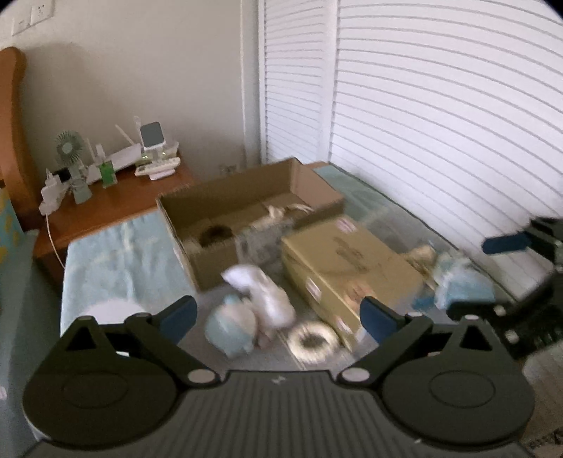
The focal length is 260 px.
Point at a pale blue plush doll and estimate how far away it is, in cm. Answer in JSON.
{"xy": [231, 329], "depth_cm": 21.9}
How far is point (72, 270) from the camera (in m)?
0.319
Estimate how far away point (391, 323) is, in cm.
10.0
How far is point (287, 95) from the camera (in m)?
0.737
